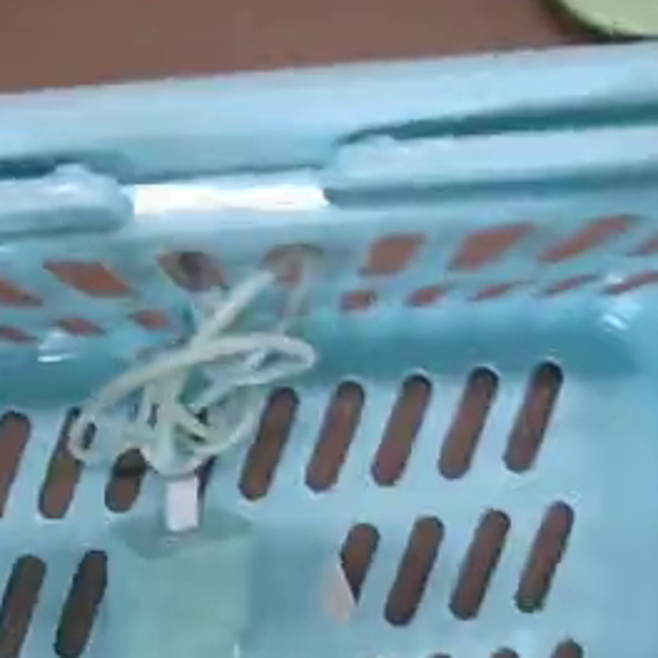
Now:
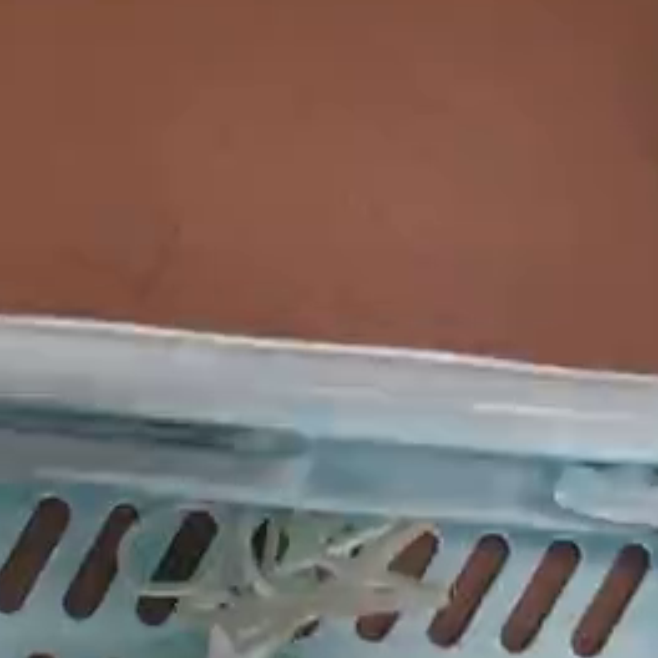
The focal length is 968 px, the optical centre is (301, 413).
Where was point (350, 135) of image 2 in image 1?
[213, 38]
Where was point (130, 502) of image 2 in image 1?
[78, 404]
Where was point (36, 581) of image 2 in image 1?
[10, 491]
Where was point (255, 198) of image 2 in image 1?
hidden
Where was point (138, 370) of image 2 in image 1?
out of view
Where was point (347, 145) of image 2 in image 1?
[213, 47]
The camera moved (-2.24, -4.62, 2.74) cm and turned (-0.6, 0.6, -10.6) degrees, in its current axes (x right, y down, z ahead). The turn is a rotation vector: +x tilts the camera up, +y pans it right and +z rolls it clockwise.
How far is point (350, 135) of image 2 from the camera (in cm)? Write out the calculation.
Match in image 1: (213, 38)
Lens distortion: small
With the camera's turn undone = (213, 38) rotated by (0.6, -0.6, 10.6) degrees = (274, 15)
Shift in y = 15 - 135 = -120 px
Pixels from centre = 15 - 413 = -398 px
Depth = (focal length · move down - pixels from centre · move ahead) / shift = (968 · (-4.62) - (-398) · 2.74) / (-120) = (-4472.16 - (-1090.52)) / (-120) = -3381.64 / (-120) = 28.2 cm
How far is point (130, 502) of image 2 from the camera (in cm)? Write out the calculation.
Match in image 1: (78, 404)
Lens distortion: small
With the camera's turn undone = (78, 404) rotated by (0.6, -0.6, 10.6) degrees = (74, 352)
Shift in y = 352 - 502 = -150 px
Pixels from centre = 352 - 413 = -61 px
Depth = (focal length · move down - pixels from centre · move ahead) / shift = (968 · (-4.62) - (-61) · 2.74) / (-150) = (-4472.16 - (-167.14)) / (-150) = -4305.02 / (-150) = 28.7 cm
